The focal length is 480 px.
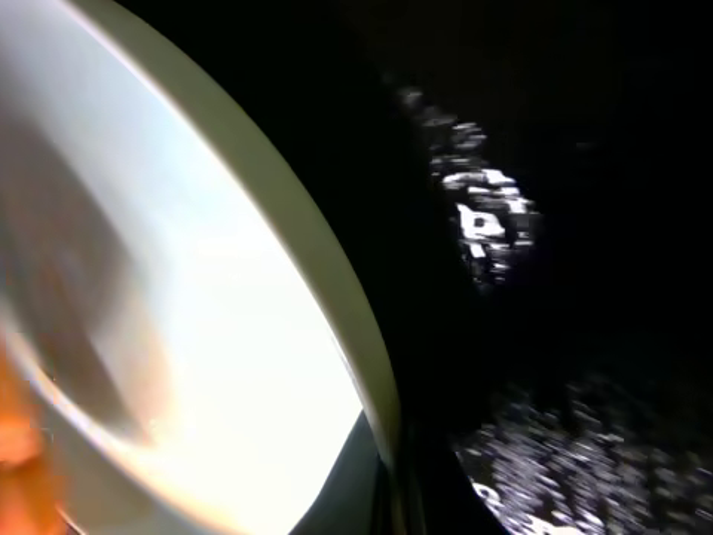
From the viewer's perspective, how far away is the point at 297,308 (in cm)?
9.7

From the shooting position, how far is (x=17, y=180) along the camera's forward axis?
0.428 ft

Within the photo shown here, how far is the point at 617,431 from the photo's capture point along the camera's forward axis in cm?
7.5

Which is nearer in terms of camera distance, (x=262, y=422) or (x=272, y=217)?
(x=272, y=217)

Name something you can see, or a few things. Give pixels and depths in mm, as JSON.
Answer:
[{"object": "glossy tray", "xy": [624, 223], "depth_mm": 61}]

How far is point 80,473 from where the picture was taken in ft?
0.517

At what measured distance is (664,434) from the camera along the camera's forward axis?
0.071 metres

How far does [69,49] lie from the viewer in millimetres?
98

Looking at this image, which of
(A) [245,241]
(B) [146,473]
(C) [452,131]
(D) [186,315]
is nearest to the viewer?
(C) [452,131]

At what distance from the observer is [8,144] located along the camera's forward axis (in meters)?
0.125

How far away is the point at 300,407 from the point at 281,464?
0.88 inches

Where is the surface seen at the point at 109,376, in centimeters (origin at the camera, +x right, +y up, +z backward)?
(-7.3, -3.2, -14.7)

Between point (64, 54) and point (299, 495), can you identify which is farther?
point (299, 495)

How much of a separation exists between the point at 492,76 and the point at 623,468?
66 millimetres

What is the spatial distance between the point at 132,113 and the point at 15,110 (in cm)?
4.1

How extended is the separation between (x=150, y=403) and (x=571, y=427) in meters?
0.115

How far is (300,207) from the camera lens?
0.267ft

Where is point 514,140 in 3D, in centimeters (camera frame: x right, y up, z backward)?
(2.1, 1.7, -6.4)
